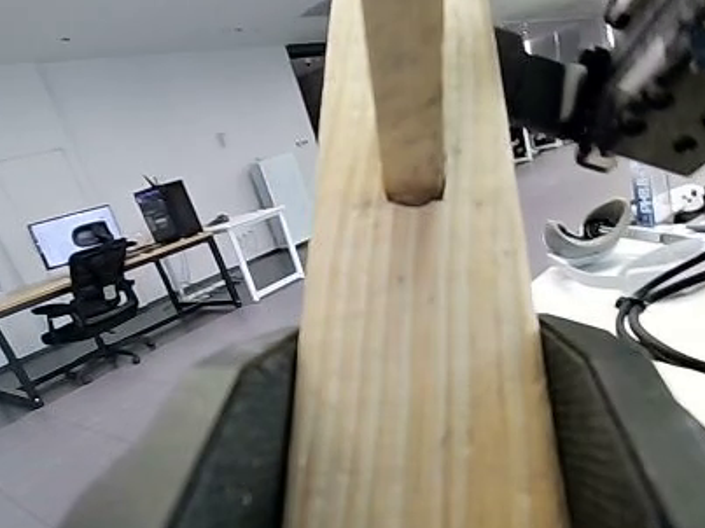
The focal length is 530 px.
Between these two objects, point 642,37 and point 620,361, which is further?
point 642,37

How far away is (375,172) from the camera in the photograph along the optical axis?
107mm

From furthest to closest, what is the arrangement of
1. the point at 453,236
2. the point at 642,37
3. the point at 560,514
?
the point at 642,37 > the point at 453,236 > the point at 560,514

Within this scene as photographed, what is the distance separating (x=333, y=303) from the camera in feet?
0.303

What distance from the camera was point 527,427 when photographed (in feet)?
0.245

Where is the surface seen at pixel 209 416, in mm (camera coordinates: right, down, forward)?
(-18, 19, 65)

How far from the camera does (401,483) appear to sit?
73mm

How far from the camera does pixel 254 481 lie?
0.067m

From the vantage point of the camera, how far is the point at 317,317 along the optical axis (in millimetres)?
91

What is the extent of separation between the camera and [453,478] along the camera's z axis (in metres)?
0.073

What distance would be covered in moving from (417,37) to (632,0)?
143mm

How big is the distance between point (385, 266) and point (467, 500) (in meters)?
0.042

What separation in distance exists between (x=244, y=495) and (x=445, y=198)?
0.063 meters

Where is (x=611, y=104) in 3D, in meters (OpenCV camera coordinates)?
(0.092, -0.056, 0.189)

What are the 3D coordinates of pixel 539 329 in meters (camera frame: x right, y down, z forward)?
(0.031, 0.011, 0.085)

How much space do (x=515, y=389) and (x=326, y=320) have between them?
3.3cm

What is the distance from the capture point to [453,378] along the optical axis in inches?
3.16

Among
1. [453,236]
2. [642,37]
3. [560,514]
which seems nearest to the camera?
[560,514]

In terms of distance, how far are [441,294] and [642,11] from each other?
0.150 m

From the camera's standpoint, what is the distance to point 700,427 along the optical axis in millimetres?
59

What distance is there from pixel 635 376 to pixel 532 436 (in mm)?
17

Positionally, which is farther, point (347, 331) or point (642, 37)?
point (642, 37)
